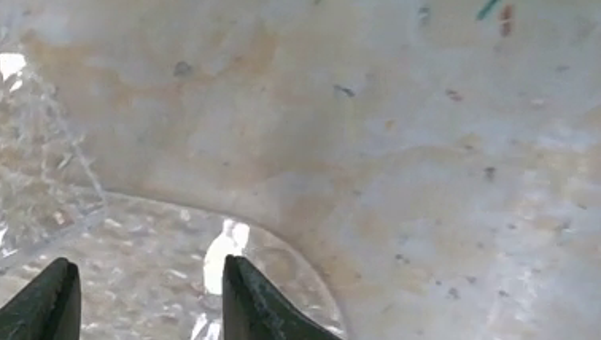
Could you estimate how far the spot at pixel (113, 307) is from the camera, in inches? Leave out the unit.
10.5
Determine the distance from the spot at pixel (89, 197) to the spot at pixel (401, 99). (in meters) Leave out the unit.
0.122
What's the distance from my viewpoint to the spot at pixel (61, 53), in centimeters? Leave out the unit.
25.5
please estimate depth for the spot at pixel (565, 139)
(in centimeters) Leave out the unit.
23.8
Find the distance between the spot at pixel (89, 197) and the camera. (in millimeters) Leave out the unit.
261
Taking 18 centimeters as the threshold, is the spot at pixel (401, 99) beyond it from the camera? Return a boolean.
True
